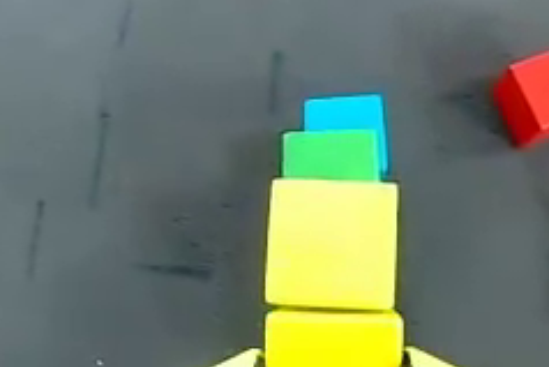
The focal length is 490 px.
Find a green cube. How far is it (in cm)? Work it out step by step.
Position in the image: (317, 155)
Endpoints: (282, 155), (377, 155)
Size in the image = 377 - 282 = 95 px
True size: about 2.9 cm
Distance from the camera = focal length * true size / size in the image = 490 * 2.9 / 95 = 15.0 cm
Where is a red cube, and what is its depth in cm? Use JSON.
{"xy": [543, 93], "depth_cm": 18.3}
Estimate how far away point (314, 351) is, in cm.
9.7
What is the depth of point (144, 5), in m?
0.234
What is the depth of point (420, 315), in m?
0.194
